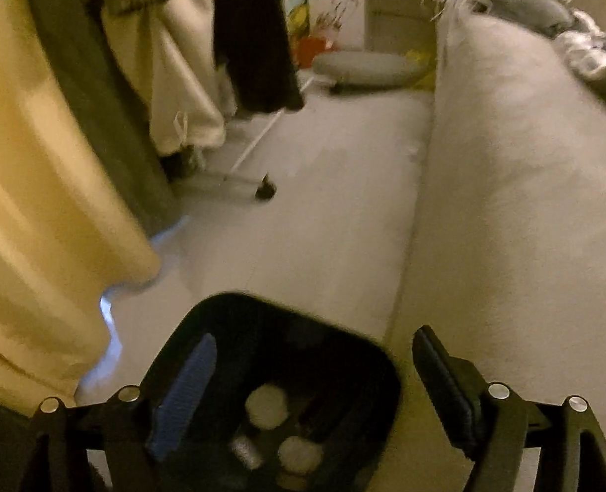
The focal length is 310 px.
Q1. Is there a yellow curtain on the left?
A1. Yes, there is.

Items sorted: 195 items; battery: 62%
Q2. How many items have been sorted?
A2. 195 items have been sorted.

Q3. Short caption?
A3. Black bin between a curtain and a bed

Q4. how far is it pixel (217, 48) to the black bin at (364, 361)
Report lengths in centimetres.
A4. 51.4 centimetres

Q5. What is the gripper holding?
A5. Nothing; its jaws are open.

Q6. farther from camera: pixel (377, 183) or the black bin at (364, 361)?
A6. Pixel (377, 183)

